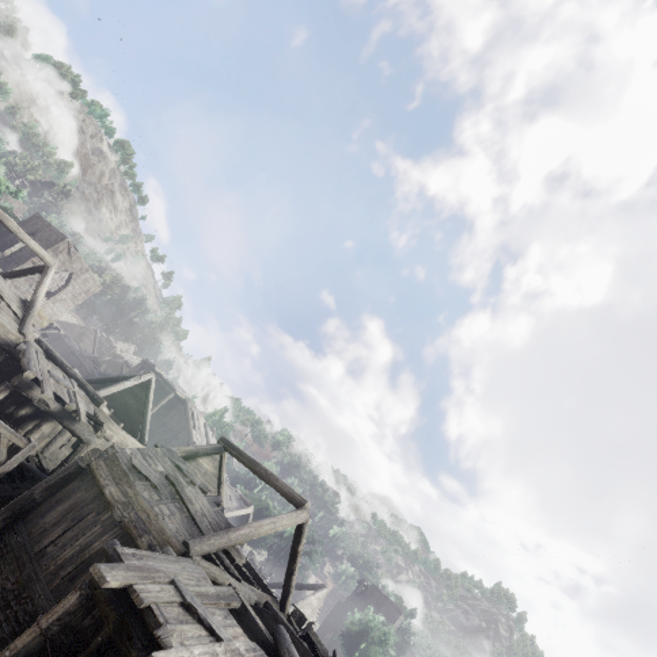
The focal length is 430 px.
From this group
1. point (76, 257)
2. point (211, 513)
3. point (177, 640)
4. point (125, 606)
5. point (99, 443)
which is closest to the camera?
point (177, 640)

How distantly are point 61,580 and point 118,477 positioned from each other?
2710mm

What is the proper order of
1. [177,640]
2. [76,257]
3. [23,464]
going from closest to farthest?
1. [177,640]
2. [23,464]
3. [76,257]

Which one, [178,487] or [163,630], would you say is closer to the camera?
[163,630]

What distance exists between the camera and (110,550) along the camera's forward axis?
28.9ft

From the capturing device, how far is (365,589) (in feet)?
173

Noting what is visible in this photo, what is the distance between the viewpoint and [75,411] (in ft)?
68.1

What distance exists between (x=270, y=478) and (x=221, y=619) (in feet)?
23.0

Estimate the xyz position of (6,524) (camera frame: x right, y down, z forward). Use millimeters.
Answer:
(-9179, 5561, 12325)

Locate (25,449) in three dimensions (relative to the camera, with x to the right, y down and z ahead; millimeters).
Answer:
(-8272, 3298, 11758)

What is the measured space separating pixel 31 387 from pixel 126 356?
180 feet

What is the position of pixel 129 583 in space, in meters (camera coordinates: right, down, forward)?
(-3.70, 4.70, 8.10)

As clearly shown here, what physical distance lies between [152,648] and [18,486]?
45.3ft

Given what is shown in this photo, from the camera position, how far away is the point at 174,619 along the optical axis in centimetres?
809

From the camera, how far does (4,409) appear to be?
18352mm

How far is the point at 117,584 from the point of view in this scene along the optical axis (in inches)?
310

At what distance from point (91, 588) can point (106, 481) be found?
14.7 feet

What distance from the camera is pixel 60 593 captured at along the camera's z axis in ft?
35.6

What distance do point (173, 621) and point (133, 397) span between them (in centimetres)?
2145

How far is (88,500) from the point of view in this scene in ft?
40.9

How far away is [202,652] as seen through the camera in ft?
25.2

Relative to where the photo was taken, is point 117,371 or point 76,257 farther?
point 117,371

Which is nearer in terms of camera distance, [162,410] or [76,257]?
[76,257]
